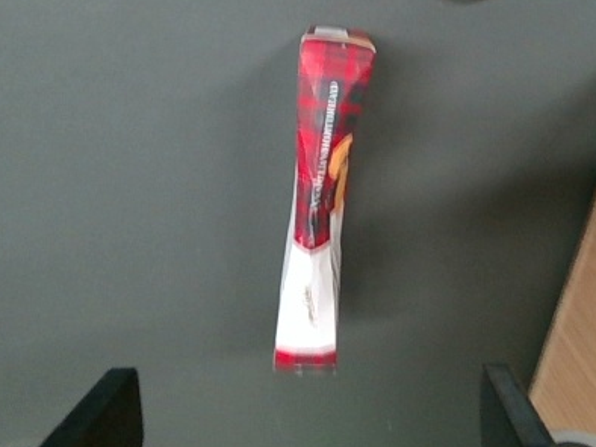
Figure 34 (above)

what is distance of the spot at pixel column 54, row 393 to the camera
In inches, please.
20.4 inches.
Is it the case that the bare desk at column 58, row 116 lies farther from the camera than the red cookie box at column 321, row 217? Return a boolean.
True
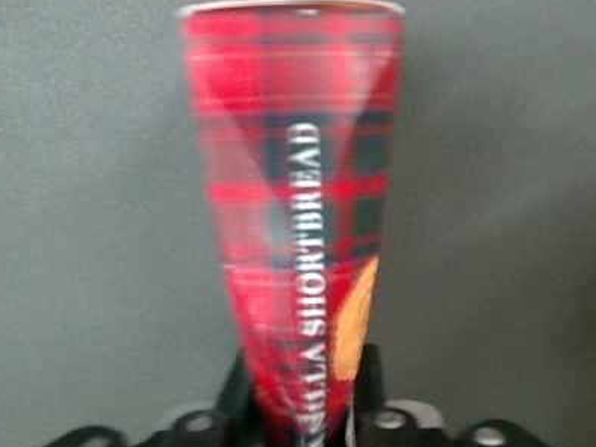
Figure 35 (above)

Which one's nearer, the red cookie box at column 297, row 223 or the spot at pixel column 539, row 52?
The red cookie box at column 297, row 223.
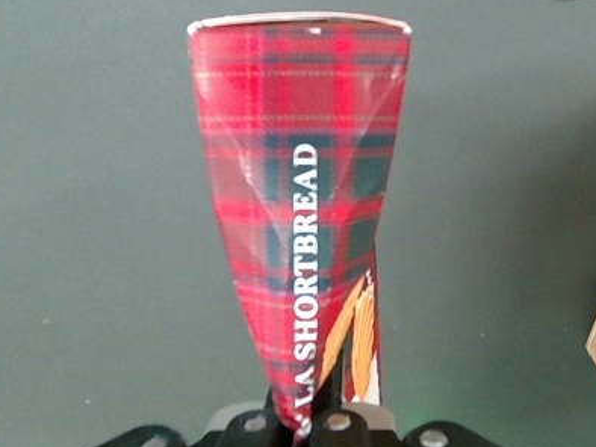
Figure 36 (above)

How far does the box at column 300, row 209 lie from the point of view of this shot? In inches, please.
4.4 inches.
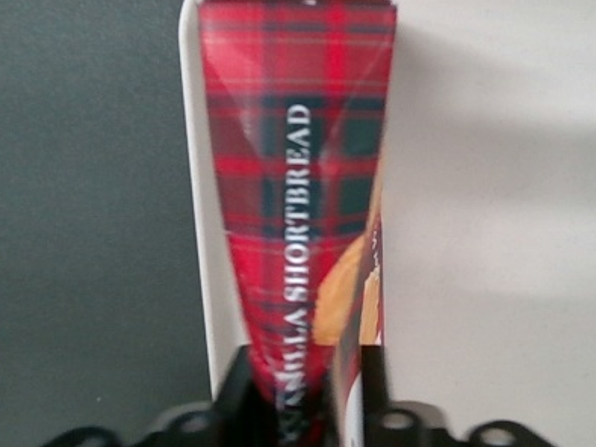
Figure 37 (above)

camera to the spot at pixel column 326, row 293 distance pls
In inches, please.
4.9 inches.
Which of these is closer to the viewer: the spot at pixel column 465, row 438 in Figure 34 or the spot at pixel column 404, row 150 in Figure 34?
The spot at pixel column 404, row 150 in Figure 34.
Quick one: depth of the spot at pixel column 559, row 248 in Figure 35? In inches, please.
8.9 inches.
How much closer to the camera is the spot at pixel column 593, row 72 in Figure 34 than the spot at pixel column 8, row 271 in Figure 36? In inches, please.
10.5 inches.
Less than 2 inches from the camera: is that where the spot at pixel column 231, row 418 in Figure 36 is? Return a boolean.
False
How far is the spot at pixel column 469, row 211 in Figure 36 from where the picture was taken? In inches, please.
23.4 inches.
